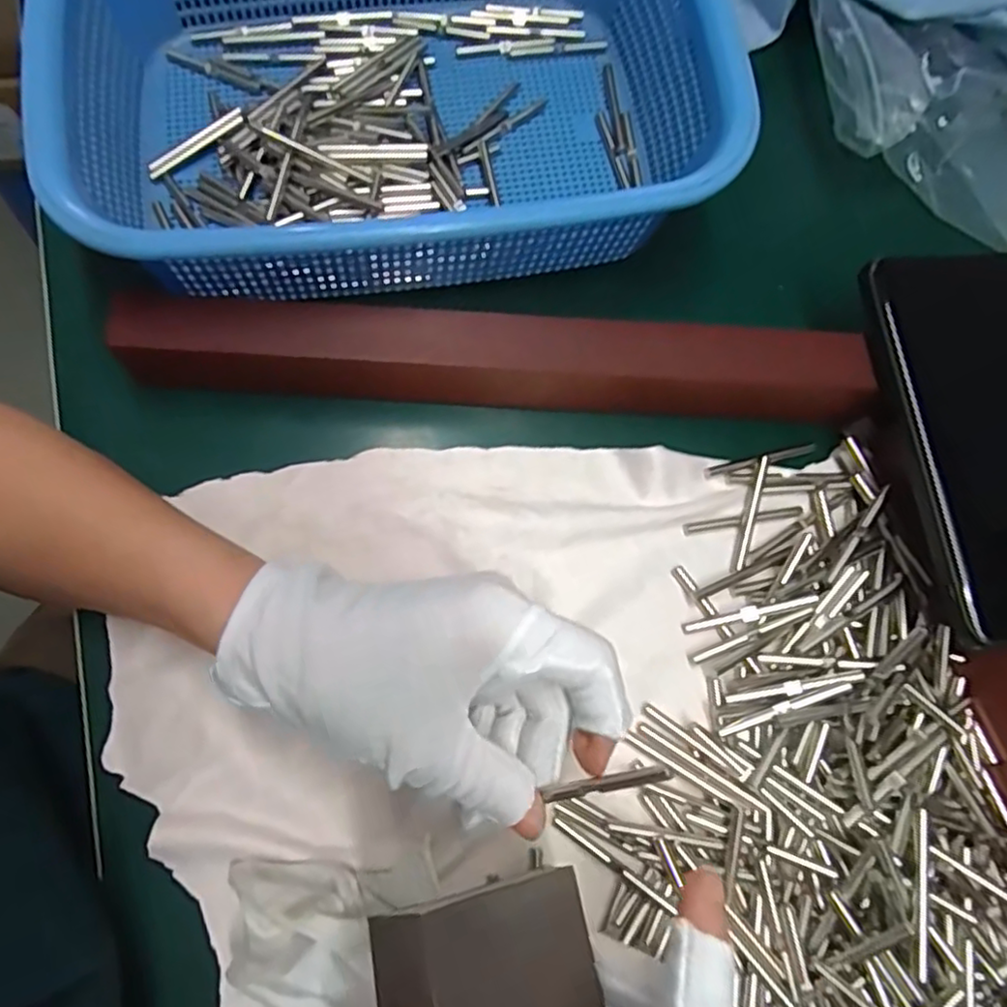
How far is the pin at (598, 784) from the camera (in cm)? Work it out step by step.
Edge pixels: (542, 797), (671, 771)
Actual span ≈ 4.1 cm
Span in the image = √((671 − 542)² + (797 − 771)²) = 132 px
Focal length ≈ 650 px
Distance = focal length × actual span ÷ span in the image = 650 × 4.1 ÷ 132 = 20.2 cm
